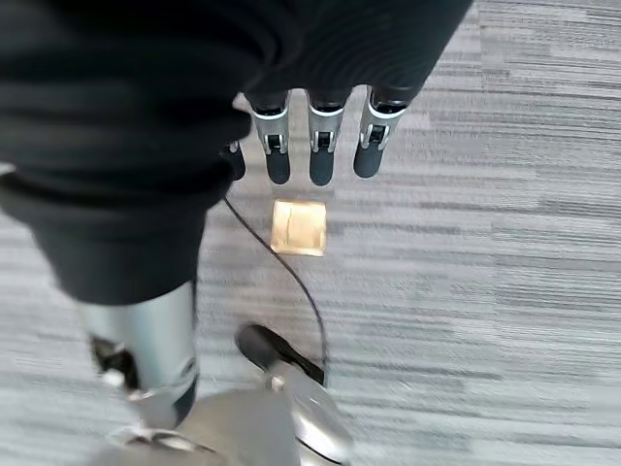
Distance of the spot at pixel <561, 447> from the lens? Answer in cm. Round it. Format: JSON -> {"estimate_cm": 56}
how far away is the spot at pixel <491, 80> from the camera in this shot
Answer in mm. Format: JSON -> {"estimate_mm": 624}
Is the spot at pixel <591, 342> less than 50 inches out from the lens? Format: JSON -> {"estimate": true}
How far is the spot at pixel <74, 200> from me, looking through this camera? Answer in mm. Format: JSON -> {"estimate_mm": 48}
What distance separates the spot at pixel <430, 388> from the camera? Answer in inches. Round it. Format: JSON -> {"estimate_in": 23}
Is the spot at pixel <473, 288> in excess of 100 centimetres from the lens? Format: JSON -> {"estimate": false}
